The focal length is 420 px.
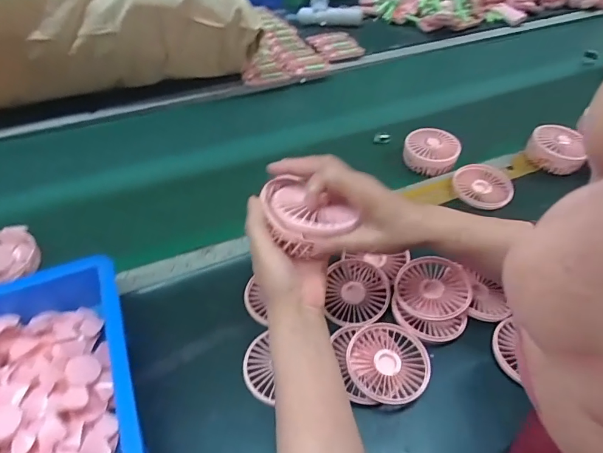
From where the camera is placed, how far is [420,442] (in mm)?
425

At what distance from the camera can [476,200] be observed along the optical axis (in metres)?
0.63

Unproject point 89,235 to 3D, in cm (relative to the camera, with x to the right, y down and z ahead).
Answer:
(-34.1, 1.4, 66.8)

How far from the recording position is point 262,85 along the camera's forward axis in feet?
2.91

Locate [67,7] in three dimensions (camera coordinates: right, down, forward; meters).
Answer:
(-0.414, -0.387, 0.734)

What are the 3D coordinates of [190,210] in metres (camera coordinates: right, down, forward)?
(-0.190, -0.028, 0.710)

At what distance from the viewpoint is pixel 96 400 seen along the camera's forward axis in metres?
0.42

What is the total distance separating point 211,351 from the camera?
1.576 feet

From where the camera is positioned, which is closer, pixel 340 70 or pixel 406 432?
pixel 406 432

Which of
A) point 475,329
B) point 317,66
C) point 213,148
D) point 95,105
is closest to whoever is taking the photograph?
point 475,329

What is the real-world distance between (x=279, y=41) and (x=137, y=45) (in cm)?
37.4

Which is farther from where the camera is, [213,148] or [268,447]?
[213,148]

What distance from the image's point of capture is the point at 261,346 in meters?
0.48

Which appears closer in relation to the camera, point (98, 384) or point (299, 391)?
point (299, 391)

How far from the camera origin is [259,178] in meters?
0.73

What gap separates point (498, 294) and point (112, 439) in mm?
458

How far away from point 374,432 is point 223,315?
0.21 m

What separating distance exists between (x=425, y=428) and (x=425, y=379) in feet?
0.16

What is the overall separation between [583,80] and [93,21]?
1.01 meters

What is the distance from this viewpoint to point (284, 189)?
0.42 metres

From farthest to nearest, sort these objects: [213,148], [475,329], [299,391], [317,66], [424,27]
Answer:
[424,27] > [317,66] > [213,148] > [475,329] > [299,391]

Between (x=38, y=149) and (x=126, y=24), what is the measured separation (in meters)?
0.28

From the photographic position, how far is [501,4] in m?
1.14
